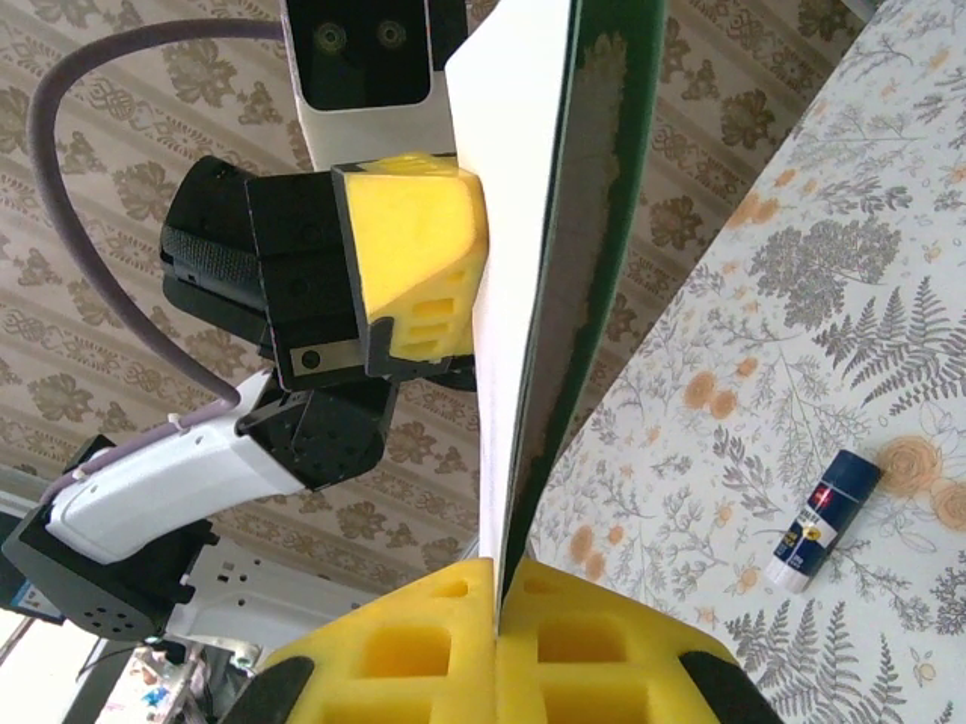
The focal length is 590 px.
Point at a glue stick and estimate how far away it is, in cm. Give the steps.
Location: (850, 478)
Edges: (780, 585), (863, 459)
Span in pixels = √((863 - 780)² + (585 - 459)²) = 151 px
True span ≈ 9.6 cm
Distance = focal length × true span / span in pixels = 590 × 9.6 / 151 = 37.5 cm
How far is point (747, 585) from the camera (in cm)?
41.9
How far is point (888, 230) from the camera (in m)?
0.455
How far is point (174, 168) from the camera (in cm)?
63.6
